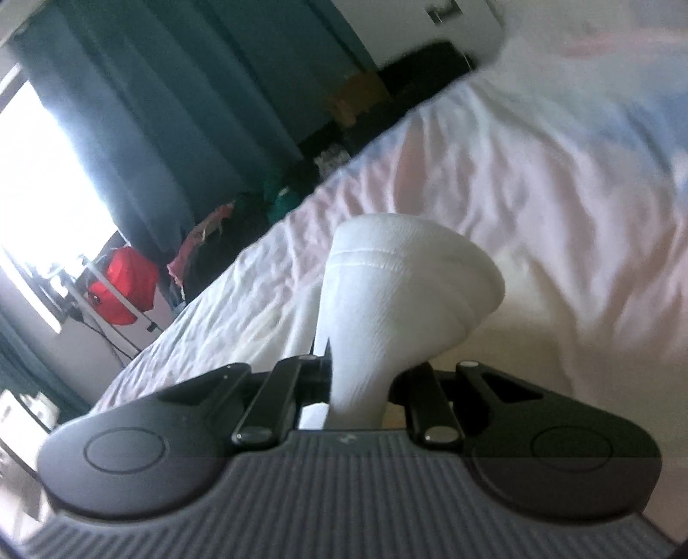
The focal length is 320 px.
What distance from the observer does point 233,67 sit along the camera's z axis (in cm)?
121.6

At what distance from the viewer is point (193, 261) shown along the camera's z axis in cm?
97.8

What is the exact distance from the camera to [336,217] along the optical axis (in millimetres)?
427

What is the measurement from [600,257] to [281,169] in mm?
1454

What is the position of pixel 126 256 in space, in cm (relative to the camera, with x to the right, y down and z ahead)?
(-88.3, -4.9, 103.3)

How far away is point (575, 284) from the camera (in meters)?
0.168

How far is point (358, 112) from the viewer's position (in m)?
1.285

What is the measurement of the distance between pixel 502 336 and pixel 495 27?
119.3cm

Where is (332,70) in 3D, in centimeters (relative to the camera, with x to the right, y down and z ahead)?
(-9.3, -103.3, 142.7)

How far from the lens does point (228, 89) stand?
124.3 centimetres

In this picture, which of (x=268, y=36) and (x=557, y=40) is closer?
(x=557, y=40)

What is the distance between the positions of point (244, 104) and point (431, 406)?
5.105 ft

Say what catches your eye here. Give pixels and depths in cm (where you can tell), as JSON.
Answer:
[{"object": "bedcover", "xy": [537, 180], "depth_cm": 25.3}, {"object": "trousers", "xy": [400, 292]}]

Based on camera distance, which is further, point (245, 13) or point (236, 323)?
point (245, 13)

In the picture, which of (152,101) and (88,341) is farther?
(88,341)

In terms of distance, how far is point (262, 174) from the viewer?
1419 millimetres

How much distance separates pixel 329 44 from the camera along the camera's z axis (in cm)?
137.6

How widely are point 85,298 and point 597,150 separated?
1349 mm
